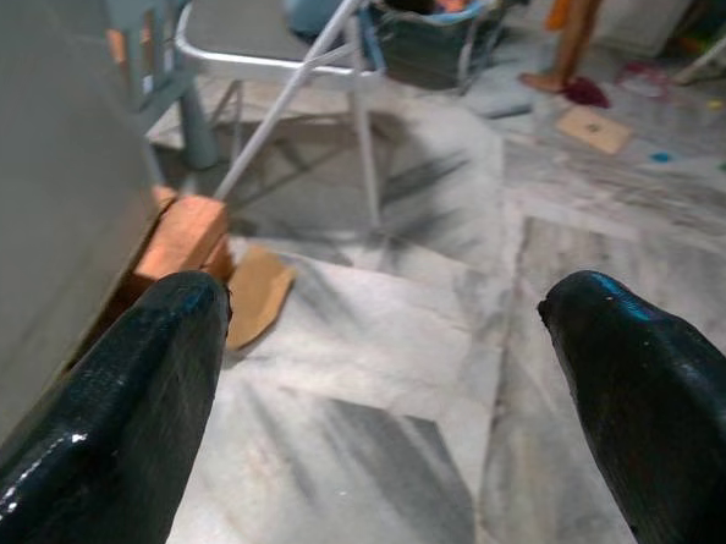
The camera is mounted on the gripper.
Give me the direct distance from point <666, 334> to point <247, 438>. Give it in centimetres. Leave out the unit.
85.9
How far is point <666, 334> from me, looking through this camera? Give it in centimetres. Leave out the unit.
7.2
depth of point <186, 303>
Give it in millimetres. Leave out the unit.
77
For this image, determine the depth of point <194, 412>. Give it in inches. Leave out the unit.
3.3
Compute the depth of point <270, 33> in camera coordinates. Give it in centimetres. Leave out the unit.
93.1
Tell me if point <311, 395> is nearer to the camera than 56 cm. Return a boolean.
False
